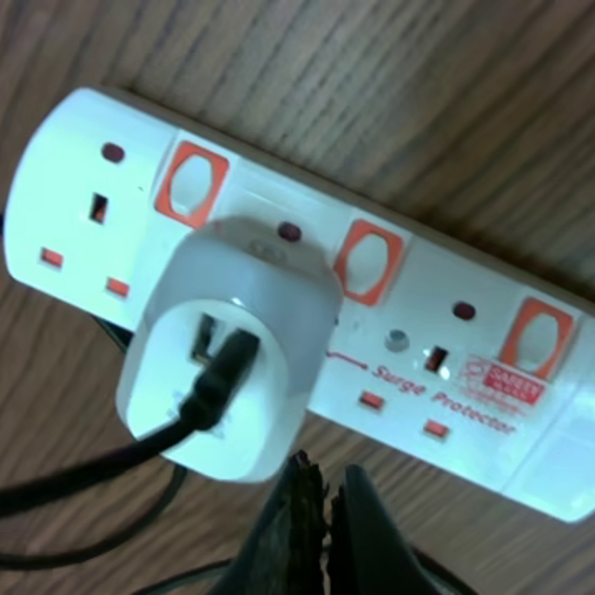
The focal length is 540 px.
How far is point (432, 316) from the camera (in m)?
0.154
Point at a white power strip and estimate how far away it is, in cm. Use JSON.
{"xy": [493, 374], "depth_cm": 15.7}
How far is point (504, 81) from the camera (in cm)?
15.3
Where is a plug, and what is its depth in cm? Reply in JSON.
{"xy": [247, 286], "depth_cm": 12.3}
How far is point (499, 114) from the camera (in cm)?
15.6
